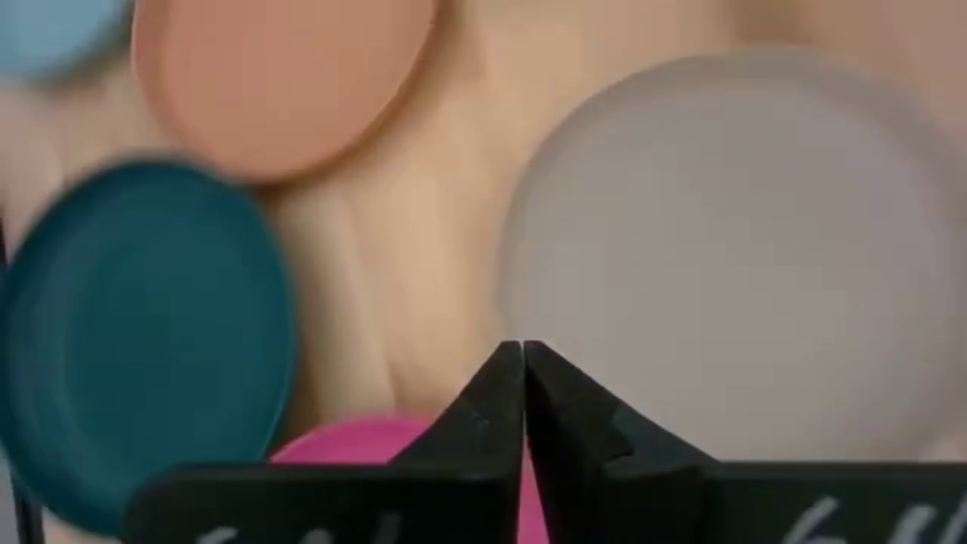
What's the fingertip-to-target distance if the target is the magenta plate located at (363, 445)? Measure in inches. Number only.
6
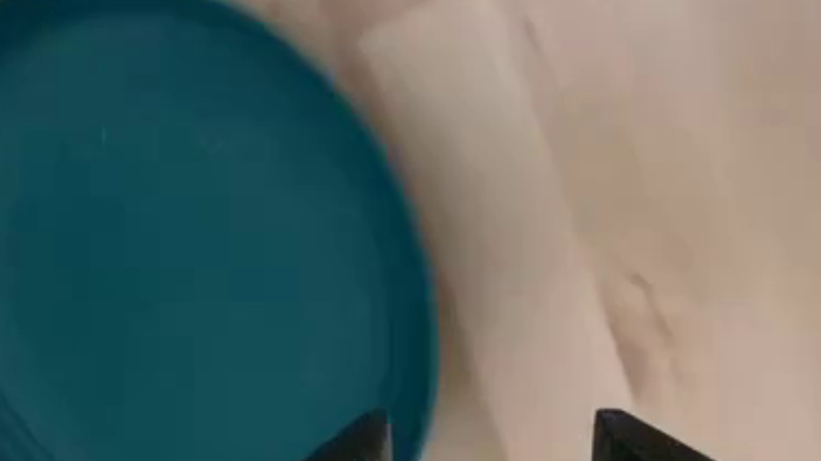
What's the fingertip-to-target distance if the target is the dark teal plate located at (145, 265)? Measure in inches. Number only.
7
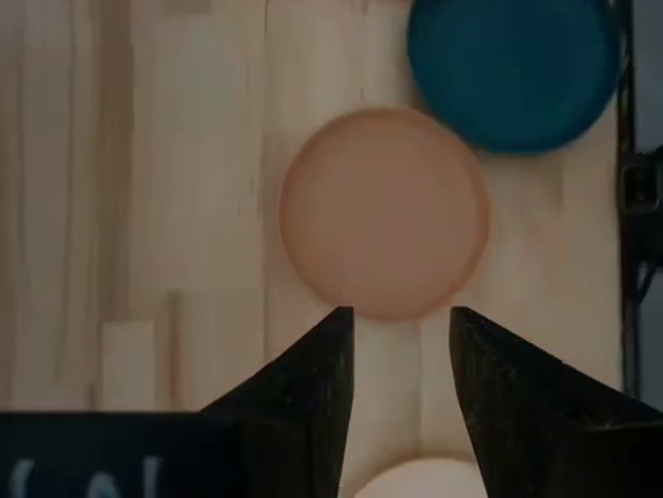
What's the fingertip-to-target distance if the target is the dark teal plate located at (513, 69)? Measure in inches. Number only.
15
